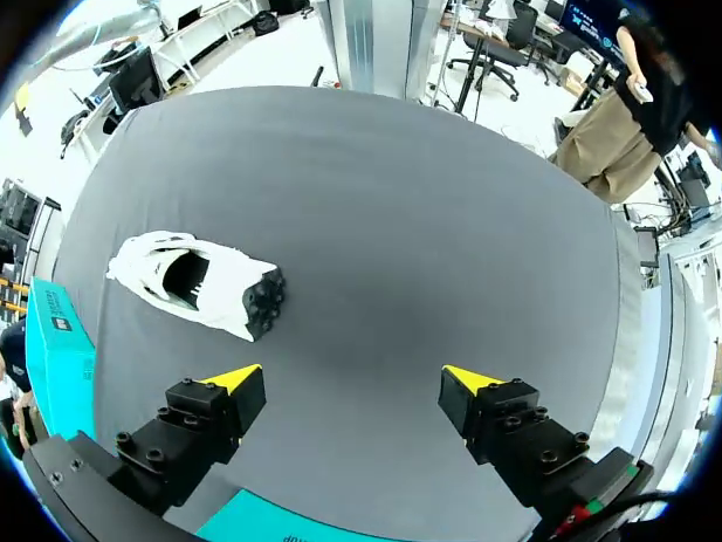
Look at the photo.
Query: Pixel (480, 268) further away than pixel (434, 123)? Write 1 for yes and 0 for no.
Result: 0
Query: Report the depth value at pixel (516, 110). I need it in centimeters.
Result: 137.8 cm.
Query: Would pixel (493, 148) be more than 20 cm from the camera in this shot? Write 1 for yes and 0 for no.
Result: 1
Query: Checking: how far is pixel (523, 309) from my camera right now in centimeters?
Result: 26.0 cm.
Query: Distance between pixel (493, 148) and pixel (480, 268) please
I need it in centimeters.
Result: 21.8 cm.
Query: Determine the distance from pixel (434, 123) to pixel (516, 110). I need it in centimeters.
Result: 186.4 cm.
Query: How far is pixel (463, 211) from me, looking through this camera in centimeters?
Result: 29.6 cm.
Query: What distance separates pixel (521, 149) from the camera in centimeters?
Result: 33.0 cm.
